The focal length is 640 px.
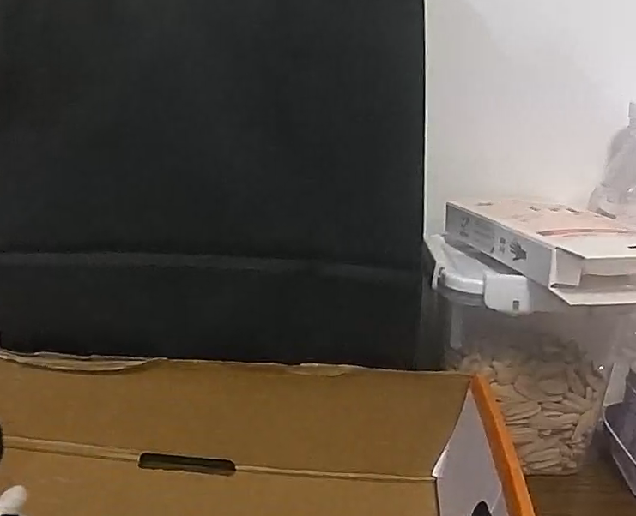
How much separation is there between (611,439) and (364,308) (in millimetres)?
190

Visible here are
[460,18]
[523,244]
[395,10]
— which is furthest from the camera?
[460,18]

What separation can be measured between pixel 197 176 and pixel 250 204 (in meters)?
0.03

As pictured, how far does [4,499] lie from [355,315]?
19.4cm

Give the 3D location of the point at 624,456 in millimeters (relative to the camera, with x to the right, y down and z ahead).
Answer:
(192, 113, 347)

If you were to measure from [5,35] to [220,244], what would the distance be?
177mm

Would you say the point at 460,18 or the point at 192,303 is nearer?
the point at 192,303

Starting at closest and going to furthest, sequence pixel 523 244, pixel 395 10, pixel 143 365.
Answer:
1. pixel 395 10
2. pixel 523 244
3. pixel 143 365

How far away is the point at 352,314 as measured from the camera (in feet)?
1.08

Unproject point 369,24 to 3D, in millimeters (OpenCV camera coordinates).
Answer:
(26, -112, 291)

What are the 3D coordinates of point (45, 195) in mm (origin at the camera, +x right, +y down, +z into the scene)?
(-152, -40, 339)

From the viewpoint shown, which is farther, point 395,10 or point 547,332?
point 547,332

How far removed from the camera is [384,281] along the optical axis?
322mm

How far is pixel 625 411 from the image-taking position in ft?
1.17

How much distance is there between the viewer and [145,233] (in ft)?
1.11

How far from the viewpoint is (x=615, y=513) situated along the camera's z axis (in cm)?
31.4

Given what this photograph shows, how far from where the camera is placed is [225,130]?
319mm

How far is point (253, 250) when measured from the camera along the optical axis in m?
0.33

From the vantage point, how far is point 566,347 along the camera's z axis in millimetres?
335

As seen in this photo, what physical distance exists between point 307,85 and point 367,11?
0.05 m

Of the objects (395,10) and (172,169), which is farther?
(172,169)

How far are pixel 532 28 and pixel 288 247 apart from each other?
23.1 centimetres

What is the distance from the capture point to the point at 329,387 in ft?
1.08
